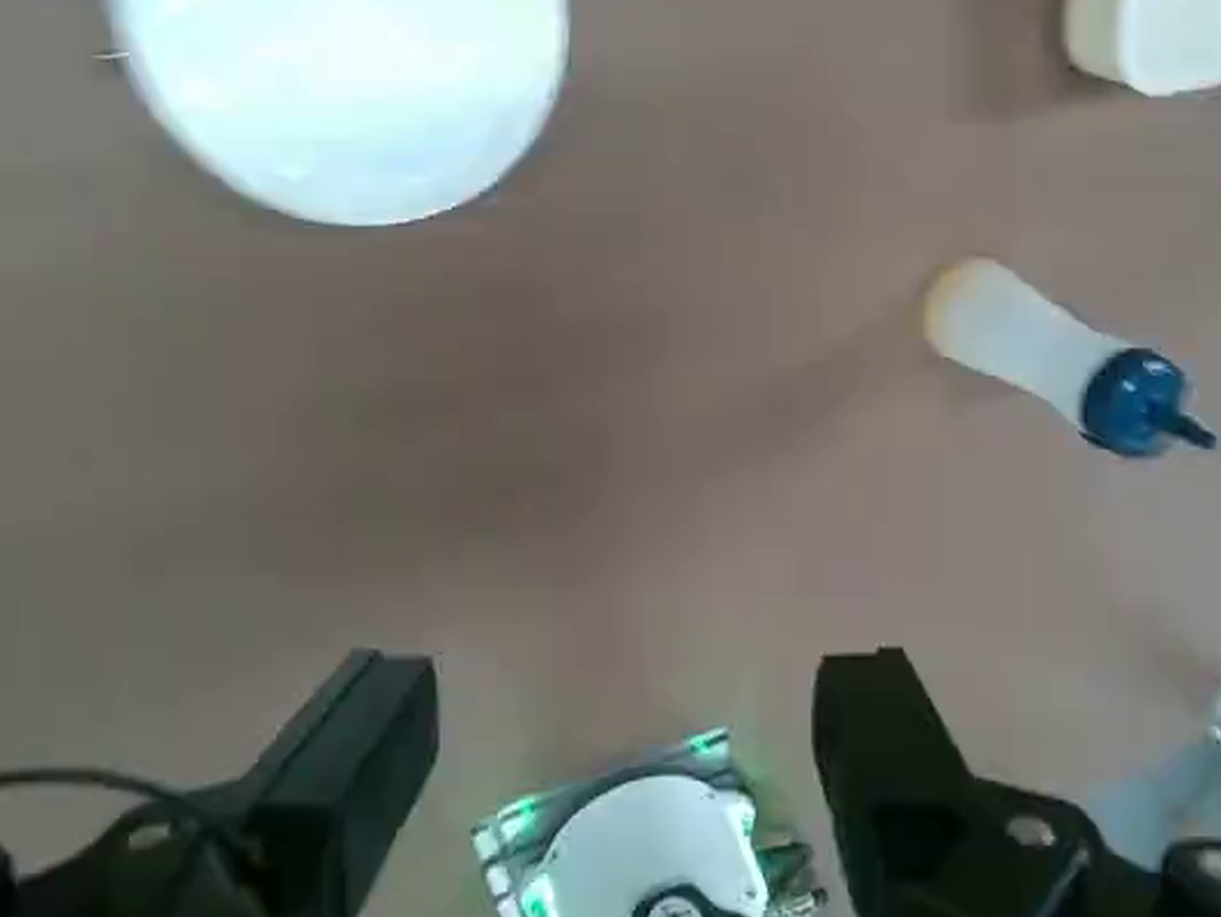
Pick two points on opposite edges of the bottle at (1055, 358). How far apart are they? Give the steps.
Actual span ≈ 18.7 cm
Endpoints: (932, 288), (1210, 446)
Apparent span = sqrt((1210 - 932)^2 + (446 - 288)^2) = 320 px
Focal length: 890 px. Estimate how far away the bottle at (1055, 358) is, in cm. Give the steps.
Depth = focal length * actual span / apparent span = 890 * 18.7 / 320 = 52.0 cm
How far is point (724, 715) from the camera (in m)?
0.67
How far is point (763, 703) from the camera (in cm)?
68.0
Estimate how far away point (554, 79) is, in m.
0.43
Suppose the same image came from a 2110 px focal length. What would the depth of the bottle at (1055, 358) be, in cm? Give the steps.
Depth = focal length * actual span / apparent span = 2110 * 18.7 / 320 = 123.3 cm
